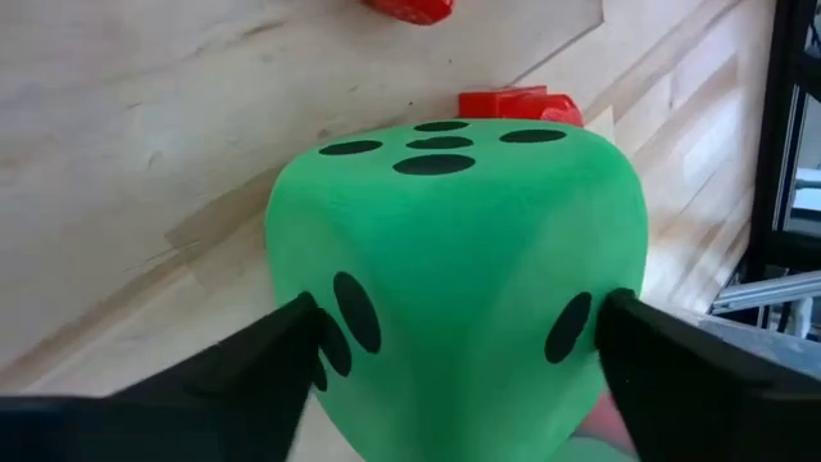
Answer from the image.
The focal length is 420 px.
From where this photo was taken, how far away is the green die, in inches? About 2.6 inches.
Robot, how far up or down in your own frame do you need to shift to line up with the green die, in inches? 1.3 inches up.
